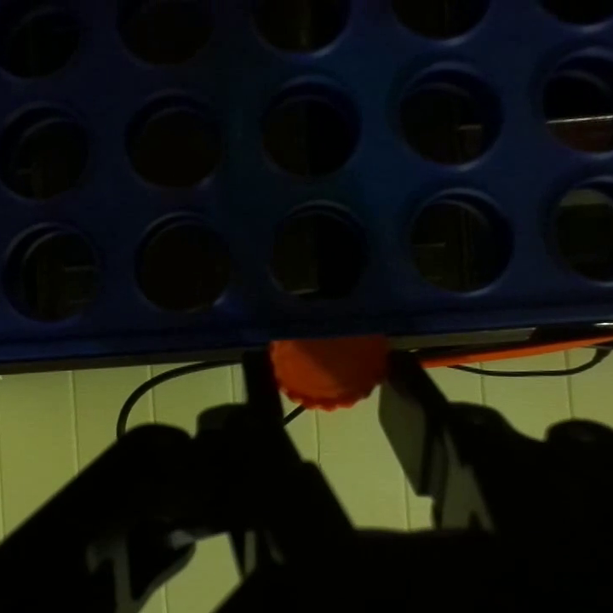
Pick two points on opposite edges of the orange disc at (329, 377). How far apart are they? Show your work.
True span ≈ 1.8 cm
Edge pixels: (328, 338), (331, 410)
Apparent span = √((331 - 328)² + (410 - 338)²) = 72 px
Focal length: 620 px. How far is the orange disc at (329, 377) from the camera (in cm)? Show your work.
Depth = focal length × true span / apparent span = 620 × 1.8 / 72 = 15.5 cm
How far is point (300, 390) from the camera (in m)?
0.16
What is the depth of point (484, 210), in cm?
15.5
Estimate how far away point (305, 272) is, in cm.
16.0
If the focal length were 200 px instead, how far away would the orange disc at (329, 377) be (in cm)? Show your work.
Depth = focal length × true span / apparent span = 200 × 1.8 / 72 = 5.0 cm
